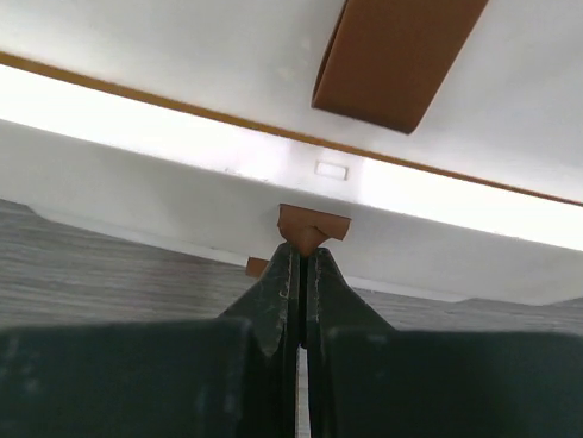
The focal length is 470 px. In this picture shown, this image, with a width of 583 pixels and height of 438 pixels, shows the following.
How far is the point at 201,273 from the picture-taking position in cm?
25.7

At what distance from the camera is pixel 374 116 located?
0.087m

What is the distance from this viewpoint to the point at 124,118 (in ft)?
0.361

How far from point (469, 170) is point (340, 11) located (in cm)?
5.8

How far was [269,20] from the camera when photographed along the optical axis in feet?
0.274

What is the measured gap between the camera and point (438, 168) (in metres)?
0.117

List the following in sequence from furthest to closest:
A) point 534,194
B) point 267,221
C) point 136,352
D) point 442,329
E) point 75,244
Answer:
point 442,329 → point 75,244 → point 267,221 → point 534,194 → point 136,352

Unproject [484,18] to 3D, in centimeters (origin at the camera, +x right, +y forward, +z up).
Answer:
(3.2, 7.5, 3.4)

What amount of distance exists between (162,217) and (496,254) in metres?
0.108

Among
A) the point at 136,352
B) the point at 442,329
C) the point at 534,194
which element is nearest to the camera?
the point at 136,352

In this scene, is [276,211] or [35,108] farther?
[276,211]

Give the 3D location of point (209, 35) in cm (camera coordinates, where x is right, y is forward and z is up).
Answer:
(-1.6, 8.9, 3.5)

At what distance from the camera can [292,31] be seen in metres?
0.085

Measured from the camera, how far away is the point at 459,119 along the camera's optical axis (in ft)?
0.324

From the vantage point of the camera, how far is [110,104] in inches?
4.31

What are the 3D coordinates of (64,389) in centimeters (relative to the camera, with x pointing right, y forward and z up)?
(-1.5, 3.3, -1.2)

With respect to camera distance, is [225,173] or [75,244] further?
[75,244]

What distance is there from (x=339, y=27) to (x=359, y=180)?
0.047m

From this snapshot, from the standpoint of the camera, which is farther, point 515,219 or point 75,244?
point 75,244

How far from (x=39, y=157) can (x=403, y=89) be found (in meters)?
0.098

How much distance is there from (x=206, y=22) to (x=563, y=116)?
7.5cm

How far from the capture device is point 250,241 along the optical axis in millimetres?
168
